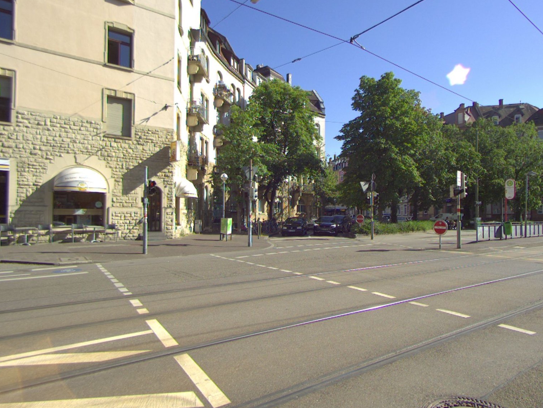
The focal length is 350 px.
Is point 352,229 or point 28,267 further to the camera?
point 352,229

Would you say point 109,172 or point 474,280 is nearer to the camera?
point 474,280

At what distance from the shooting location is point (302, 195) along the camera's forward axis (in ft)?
162

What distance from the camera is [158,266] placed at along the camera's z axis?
32.3 ft

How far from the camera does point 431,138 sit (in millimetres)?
33497

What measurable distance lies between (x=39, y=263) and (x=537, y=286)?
13.3 m

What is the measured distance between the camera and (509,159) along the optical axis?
37.5 metres

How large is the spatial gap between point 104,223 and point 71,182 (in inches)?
97.9

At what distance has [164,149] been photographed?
19.6 meters

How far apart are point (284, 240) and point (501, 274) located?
11.5 metres

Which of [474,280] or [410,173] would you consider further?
[410,173]

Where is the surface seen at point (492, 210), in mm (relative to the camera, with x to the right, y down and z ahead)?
(37085, 988, 58438)

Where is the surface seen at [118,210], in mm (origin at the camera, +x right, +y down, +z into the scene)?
(-7759, 297, 18222)

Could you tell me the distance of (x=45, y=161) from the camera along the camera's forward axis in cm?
1651

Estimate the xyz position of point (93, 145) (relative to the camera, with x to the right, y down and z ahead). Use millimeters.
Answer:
(-8737, -2765, 17625)

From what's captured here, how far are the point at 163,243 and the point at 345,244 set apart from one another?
26.8 ft

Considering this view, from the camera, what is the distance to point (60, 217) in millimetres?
19197

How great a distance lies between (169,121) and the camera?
65.0ft

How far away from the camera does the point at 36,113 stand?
1633 centimetres

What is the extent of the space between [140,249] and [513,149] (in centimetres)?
4437

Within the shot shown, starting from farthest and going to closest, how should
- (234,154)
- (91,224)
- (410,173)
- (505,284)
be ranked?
(410,173), (234,154), (91,224), (505,284)

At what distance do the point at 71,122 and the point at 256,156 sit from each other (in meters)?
12.6

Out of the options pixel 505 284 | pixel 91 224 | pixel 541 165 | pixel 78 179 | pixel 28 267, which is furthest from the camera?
pixel 541 165
